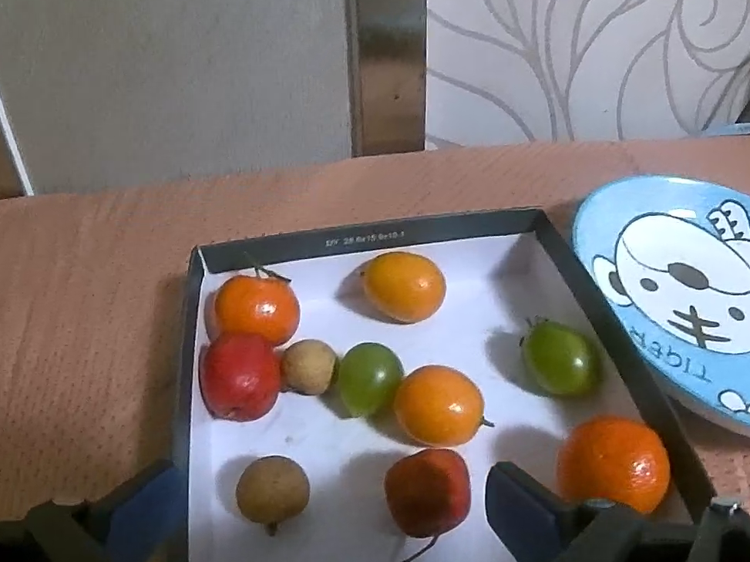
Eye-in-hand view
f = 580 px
If the red apple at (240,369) were stacked directly on top of the green fruit at (368,376), which way would the red apple have to shift sideways in the image: left or right?
right
If the photo is rotated 90 degrees clockwise, which ends up farther right: the red apple or the orange at (616,459)?
the red apple
Which side of the green fruit at (368,376) is the red apple on, right or left?
left
On which side should I place a label so it sits over the orange at (616,459), right or left?
right
